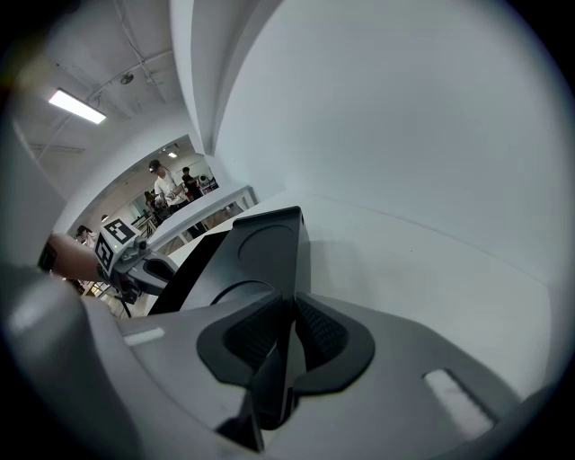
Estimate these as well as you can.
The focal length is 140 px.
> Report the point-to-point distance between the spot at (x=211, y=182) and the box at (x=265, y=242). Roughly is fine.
404 centimetres
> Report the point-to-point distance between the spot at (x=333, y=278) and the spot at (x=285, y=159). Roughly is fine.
44 centimetres
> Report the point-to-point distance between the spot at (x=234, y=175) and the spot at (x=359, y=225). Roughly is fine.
164 centimetres
